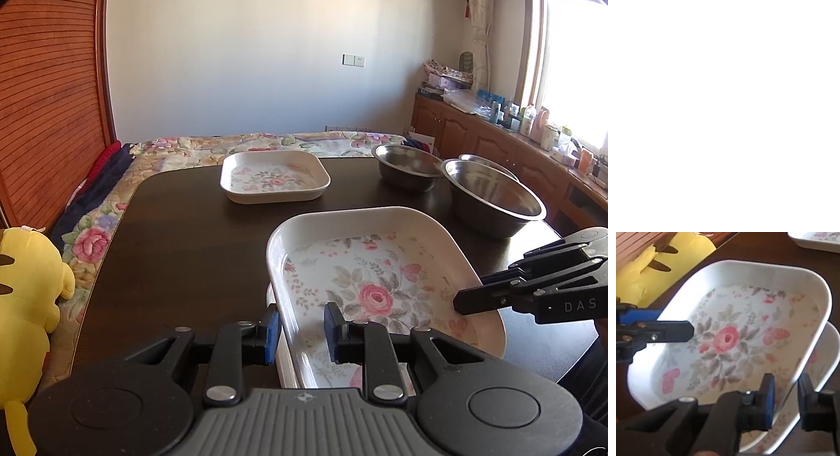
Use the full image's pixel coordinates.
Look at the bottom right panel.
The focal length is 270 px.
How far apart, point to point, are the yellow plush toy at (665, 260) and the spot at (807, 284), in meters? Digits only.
0.675
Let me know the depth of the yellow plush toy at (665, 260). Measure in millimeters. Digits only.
767
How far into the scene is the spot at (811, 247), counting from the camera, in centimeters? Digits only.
34.2
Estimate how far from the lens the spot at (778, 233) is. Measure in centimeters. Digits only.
42.1
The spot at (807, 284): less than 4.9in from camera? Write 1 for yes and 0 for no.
0
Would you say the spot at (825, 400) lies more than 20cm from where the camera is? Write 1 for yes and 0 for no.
0
